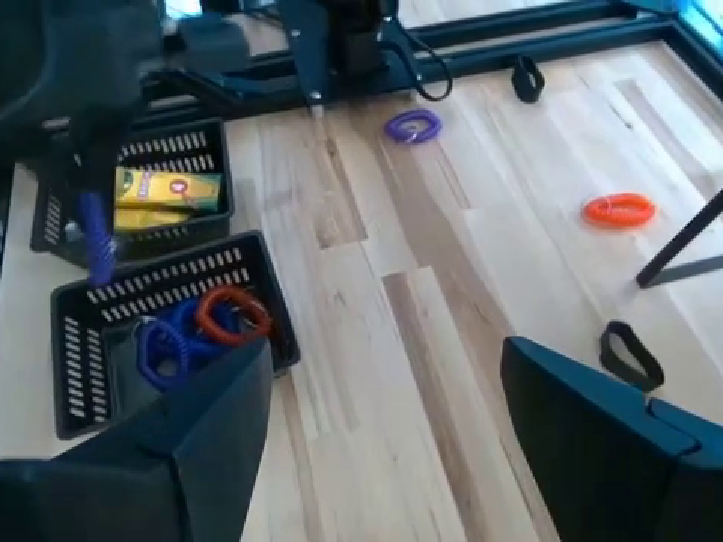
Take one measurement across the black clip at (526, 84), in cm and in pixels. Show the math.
Physical size ≈ 4.9 cm
Edge pixels: (523, 102), (533, 59)
Apparent size = sqrt((533 - 523)^2 + (102 - 59)^2) = 44 px
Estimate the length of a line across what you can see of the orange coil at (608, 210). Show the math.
Physical size ≈ 6.3 cm
Edge pixels: (583, 210), (654, 210)
Apparent size = 654 - 583 = 71 px
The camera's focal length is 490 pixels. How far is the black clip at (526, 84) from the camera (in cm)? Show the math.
Depth = focal length * physical size / apparent size = 490 * 4.9 / 44 = 54.6 cm
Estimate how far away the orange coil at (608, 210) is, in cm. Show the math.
Depth = focal length * physical size / apparent size = 490 * 6.3 / 71 = 43.5 cm
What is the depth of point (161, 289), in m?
0.380
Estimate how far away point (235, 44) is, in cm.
23.2
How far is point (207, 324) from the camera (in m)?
0.363
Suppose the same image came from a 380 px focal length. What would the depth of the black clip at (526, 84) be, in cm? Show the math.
Depth = focal length * physical size / apparent size = 380 * 4.9 / 44 = 42.3 cm
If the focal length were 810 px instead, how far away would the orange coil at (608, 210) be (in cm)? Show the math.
Depth = focal length * physical size / apparent size = 810 * 6.3 / 71 = 71.9 cm
